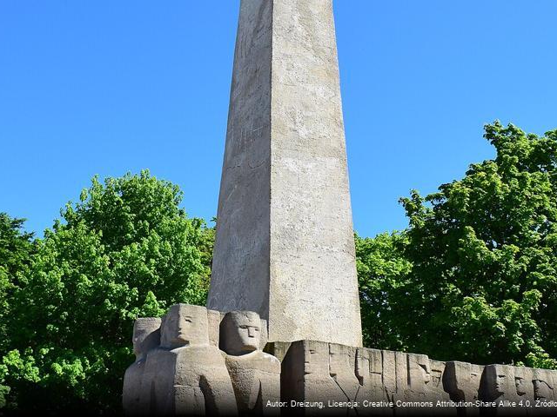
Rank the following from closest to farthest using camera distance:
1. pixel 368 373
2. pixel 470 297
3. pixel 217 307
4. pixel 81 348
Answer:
pixel 368 373
pixel 217 307
pixel 470 297
pixel 81 348

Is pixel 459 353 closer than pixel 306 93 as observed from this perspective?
No

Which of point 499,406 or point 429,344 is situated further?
point 429,344

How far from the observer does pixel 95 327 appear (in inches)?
841

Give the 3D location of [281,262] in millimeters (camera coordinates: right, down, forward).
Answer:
(31, 553, 7181)

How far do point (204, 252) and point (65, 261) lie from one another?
309 inches

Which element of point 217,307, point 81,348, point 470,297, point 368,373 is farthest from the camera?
point 81,348

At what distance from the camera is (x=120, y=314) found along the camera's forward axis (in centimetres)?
2086

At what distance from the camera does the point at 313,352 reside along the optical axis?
20.3ft

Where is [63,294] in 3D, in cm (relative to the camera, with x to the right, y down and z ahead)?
(-634, 252, 2099)

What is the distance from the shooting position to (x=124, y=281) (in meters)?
21.3

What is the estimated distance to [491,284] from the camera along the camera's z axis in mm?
17847

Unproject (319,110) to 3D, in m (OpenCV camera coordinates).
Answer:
(0.49, -1.16, 8.40)

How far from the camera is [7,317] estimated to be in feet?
72.1

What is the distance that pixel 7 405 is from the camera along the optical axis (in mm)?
21805

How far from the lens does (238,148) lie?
841 cm

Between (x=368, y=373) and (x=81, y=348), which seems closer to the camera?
(x=368, y=373)

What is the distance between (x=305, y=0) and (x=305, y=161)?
2.33 metres

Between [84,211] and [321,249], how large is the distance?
19214mm

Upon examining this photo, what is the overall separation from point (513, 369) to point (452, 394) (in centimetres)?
86

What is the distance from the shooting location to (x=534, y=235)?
18.4 meters

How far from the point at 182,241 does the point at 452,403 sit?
1690 centimetres

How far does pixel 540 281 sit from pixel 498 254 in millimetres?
1231
